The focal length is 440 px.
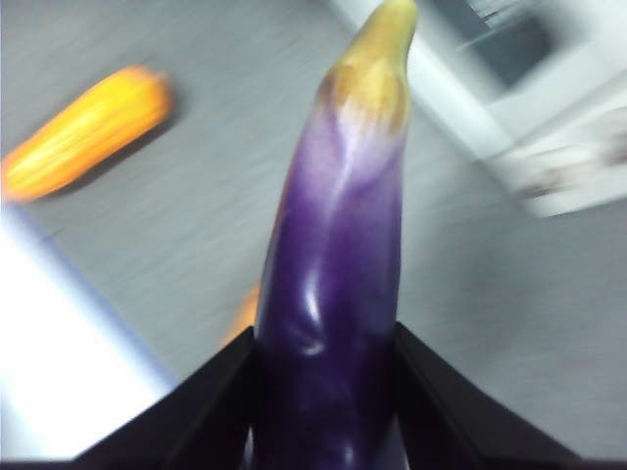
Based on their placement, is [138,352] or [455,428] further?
[138,352]

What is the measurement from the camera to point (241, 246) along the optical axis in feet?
1.182

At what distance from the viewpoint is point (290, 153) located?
1.228 feet

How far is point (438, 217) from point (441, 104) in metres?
0.098

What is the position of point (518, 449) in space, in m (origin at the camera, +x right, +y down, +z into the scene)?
(0.030, 0.033, 0.067)

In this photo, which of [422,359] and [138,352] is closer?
[422,359]

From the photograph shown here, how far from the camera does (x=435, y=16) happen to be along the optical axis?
320 millimetres

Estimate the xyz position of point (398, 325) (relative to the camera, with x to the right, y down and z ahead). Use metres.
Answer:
(0.020, 0.024, 0.116)

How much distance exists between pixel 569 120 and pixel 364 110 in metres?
0.242

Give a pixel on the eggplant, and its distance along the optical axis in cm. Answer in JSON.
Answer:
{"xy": [338, 284], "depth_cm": 8.8}

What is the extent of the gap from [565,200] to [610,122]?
0.315ft

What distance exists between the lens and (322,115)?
0.317 ft

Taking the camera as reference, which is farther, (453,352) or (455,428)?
(453,352)

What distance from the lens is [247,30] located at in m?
0.385

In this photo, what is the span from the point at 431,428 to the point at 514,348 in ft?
1.072

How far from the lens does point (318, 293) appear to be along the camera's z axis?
8.7cm

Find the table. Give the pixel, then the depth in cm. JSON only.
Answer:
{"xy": [197, 196], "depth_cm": 36.2}

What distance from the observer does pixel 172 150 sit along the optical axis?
14.39 inches

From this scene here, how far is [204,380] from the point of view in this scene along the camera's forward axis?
0.293 ft
